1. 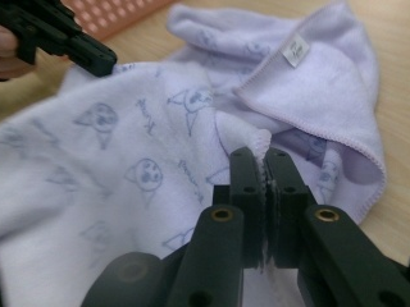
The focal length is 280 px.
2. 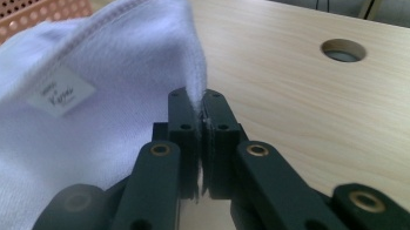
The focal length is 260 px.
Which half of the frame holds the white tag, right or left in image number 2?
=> Left
